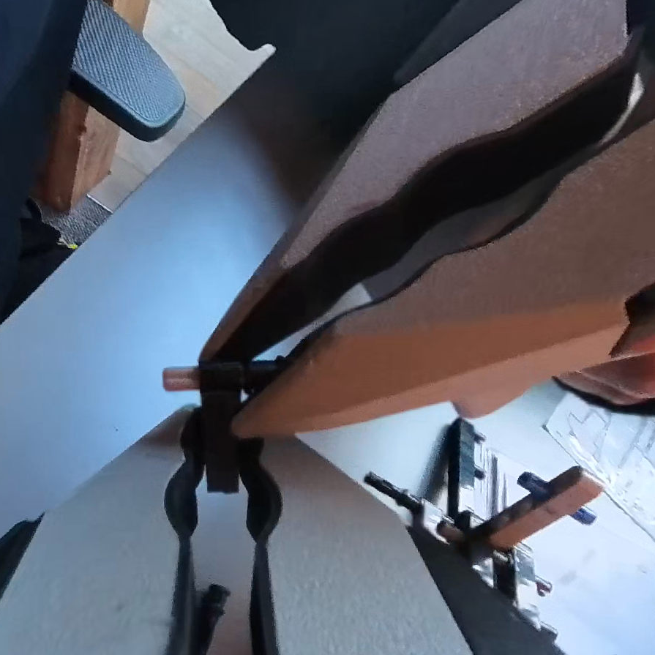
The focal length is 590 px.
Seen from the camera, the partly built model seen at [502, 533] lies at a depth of 18 centimetres.
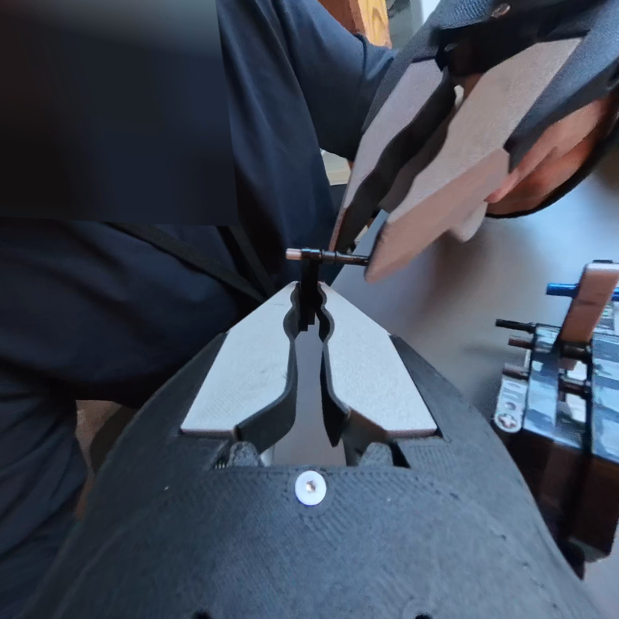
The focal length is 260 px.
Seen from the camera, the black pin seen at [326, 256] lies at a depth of 12 centimetres.
